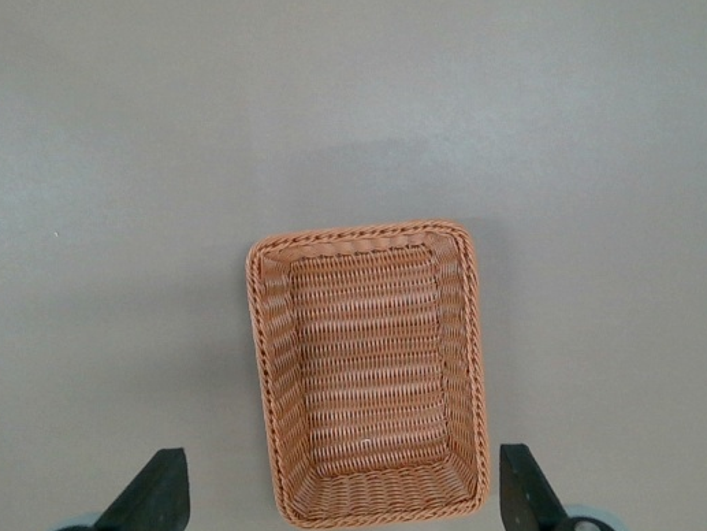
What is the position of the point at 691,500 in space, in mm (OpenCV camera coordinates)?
(426, 296, 642)

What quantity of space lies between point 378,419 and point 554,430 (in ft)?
0.715

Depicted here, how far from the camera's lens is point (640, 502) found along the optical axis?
646 mm

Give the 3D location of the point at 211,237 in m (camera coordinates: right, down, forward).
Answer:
(-0.166, -0.033, 0.629)

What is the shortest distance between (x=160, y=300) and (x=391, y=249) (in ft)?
0.926

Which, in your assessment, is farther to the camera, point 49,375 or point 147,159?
point 49,375

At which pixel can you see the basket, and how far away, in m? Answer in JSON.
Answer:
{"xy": [368, 377], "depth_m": 0.642}

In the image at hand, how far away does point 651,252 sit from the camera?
1.982 ft

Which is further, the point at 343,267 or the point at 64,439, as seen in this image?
the point at 64,439

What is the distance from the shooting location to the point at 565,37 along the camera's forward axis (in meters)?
0.577

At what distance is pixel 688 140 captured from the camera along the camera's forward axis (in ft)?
1.918

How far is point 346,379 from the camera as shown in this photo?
2.111 ft

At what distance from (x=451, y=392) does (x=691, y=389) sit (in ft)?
0.970

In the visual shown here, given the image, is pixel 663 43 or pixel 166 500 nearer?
pixel 166 500

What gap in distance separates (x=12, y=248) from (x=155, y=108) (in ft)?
0.788

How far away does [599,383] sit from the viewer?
62.8 centimetres

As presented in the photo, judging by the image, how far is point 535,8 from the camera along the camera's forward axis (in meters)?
0.575

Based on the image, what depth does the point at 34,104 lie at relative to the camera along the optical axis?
619 millimetres
